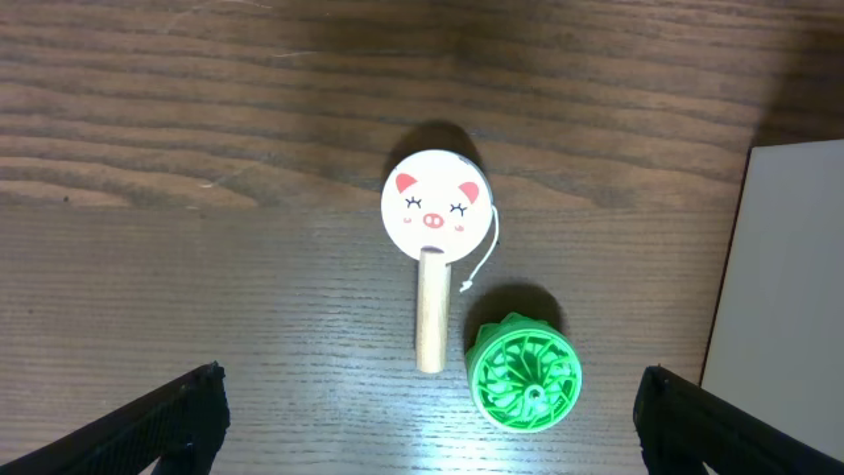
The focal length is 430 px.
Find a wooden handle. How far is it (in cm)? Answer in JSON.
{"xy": [435, 269], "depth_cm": 19.1}
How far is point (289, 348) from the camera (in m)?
0.214
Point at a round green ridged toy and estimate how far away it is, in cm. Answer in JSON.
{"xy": [522, 363], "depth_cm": 19.1}
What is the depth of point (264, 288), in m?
0.210
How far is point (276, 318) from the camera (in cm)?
21.2
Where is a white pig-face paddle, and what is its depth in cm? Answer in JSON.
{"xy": [438, 210], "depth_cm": 18.8}
